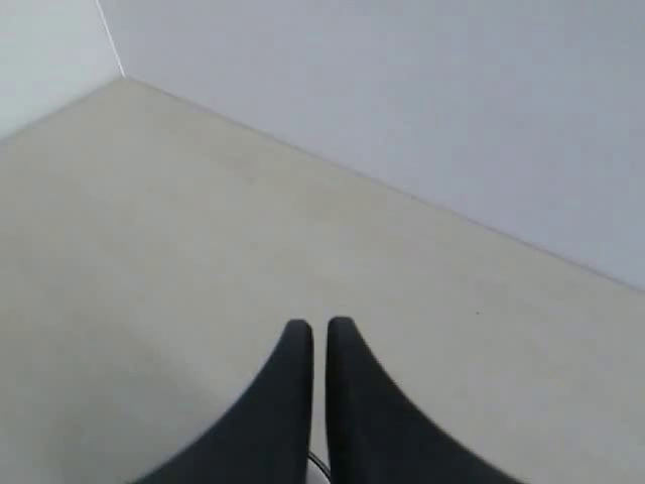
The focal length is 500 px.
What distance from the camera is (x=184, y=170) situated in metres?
0.795

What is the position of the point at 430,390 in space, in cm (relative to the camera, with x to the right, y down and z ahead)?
(10.9, 16.8, 49.7)

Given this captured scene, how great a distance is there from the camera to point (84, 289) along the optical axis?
0.620 m

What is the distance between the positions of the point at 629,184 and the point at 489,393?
251mm

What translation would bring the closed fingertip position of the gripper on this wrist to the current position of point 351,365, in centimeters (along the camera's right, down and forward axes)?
(0.6, -0.5, -2.8)

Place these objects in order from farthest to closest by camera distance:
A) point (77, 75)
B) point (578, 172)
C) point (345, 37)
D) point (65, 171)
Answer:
point (77, 75) → point (65, 171) → point (345, 37) → point (578, 172)

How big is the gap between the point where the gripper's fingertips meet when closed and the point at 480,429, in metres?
0.410

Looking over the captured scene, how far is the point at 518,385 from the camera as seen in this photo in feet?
1.625

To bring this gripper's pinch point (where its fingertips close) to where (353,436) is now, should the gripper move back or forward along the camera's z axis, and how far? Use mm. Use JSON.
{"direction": "back", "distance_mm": 49}

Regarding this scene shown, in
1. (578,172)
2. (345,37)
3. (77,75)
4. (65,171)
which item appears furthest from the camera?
(77,75)

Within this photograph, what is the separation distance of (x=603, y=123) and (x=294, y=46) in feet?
1.250

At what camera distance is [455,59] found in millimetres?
532

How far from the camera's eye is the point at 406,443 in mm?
69

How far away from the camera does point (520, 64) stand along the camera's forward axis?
492 millimetres

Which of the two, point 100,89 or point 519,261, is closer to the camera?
point 519,261

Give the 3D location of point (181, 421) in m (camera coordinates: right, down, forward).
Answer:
(-0.136, 0.195, 0.487)

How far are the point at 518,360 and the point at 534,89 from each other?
27.6cm

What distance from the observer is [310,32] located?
629 millimetres

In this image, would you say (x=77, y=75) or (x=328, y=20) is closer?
(x=328, y=20)

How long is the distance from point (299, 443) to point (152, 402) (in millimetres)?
486

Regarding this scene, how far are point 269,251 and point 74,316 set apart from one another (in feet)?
0.796

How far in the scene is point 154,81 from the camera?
0.946m

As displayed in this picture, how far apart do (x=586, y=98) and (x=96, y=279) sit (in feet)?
1.931

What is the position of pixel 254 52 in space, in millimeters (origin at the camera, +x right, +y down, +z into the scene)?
(-96, -244, 721)

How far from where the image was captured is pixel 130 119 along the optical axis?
0.924 meters

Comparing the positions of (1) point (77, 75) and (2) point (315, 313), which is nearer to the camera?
(2) point (315, 313)

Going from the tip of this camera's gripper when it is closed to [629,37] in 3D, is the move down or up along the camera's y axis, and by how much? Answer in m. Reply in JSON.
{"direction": "up", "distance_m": 0.186}
